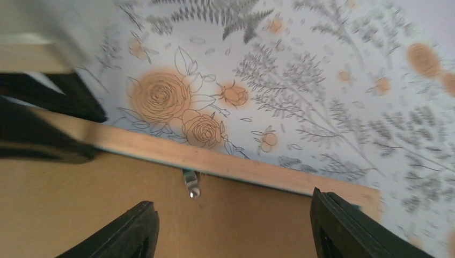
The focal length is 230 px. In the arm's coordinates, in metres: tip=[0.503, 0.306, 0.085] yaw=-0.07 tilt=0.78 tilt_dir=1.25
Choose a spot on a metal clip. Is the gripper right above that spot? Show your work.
Metal clip: at (190, 177)
Spot straight below the gripper: (212, 210)
Error right in the picture ≈ -0.015 m
Error up in the picture ≈ 0.020 m
Picture right, in the arm's axes = (cos(yaw), sin(yaw)) = (cos(-0.07), sin(-0.07)) = (0.998, -0.070)
Picture up, in the arm's axes = (-sin(yaw), cos(yaw)) = (0.070, 0.998)
Move = error right * picture right + error up * picture up = -0.015 * (0.998, -0.070) + 0.020 * (0.070, 0.998) = (-0.014, 0.021) m
Goal = tip + move = (0.503, 0.306) + (-0.014, 0.021) = (0.489, 0.327) m
Length of the move = sqrt((-0.014)^2 + 0.021^2) = 0.025 m
Lined up (within 0.02 m)? 0.025 >= 0.02, so no
